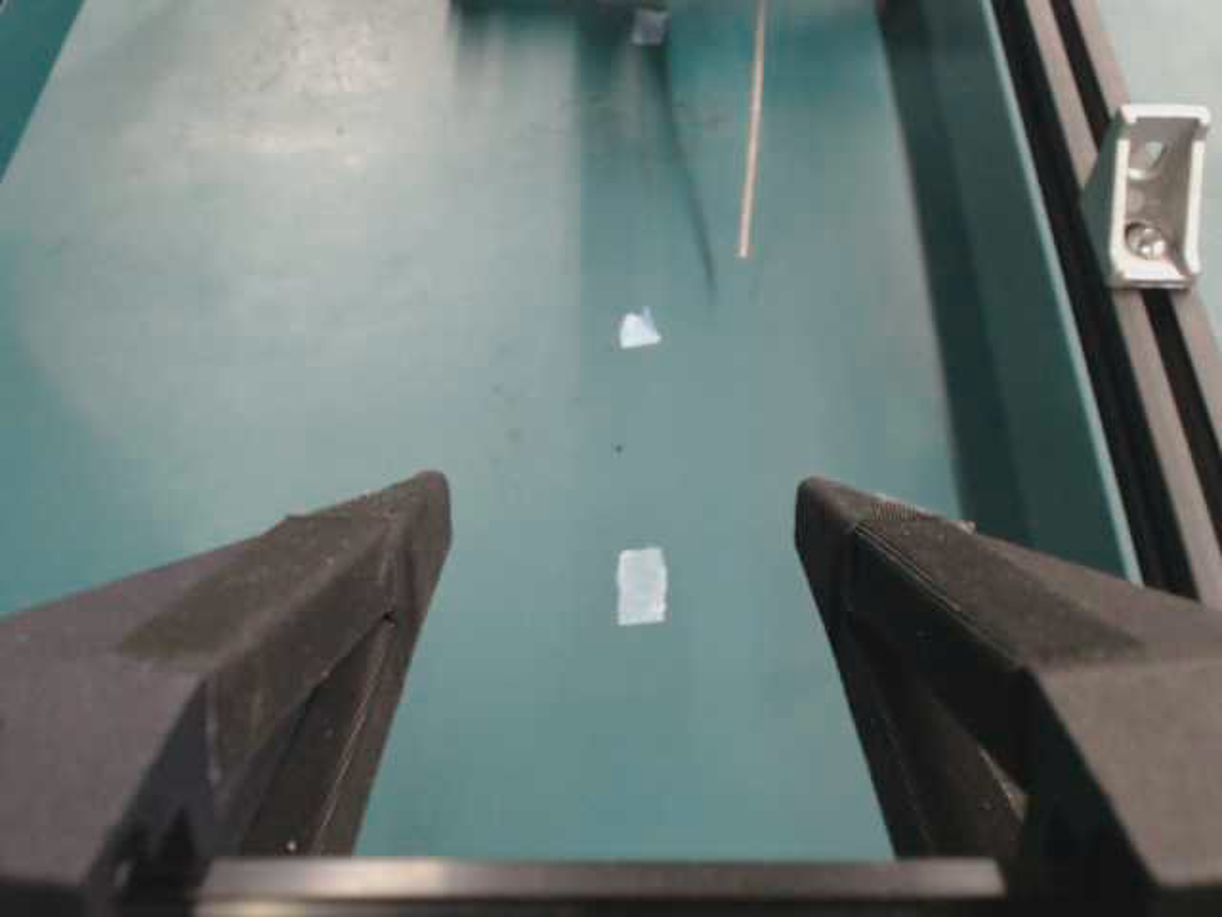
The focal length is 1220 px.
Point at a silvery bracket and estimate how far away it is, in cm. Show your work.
Position in the image: (1146, 182)
Edges: (1138, 287), (1150, 104)
Size in pixels = √((1150 - 1138)² + (287 - 104)²) = 183 px
Real size ≈ 3.8 cm
Depth = focal length × real size / size in pixels = 1220 × 3.8 / 183 = 25.3 cm
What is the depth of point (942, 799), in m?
0.125
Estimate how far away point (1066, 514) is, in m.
0.269
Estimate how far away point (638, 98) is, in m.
0.353
